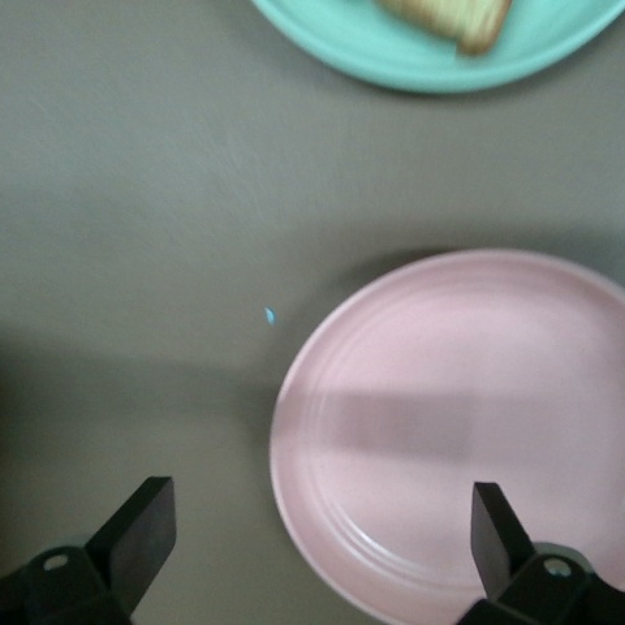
Question: Looking at the wrist feed, should the fingers be moved up or down to point at the blue plate at [353, 35]?
Answer: Up.

Question: Does the direction the gripper faces take it within 1.7 in of the pink plate at [512, 370]? (yes/no)
Answer: No.

Question: How much further along its pointing direction must the tool tip go to reach the level of the pink plate at [512, 370]?
Answer: 3.7 in.

